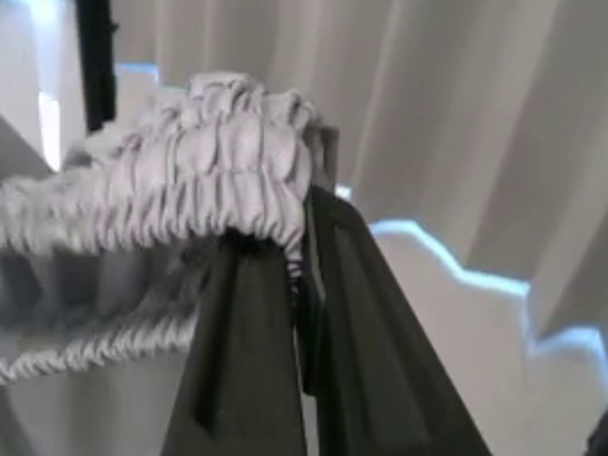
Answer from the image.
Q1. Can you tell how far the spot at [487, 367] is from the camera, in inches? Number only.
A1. 53.4

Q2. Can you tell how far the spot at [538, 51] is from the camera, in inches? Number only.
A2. 46.9

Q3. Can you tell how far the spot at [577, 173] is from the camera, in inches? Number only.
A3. 49.9

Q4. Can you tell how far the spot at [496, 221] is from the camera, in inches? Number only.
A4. 55.1

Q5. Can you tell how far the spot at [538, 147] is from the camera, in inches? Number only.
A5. 50.5

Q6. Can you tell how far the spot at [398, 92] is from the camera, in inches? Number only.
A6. 53.9

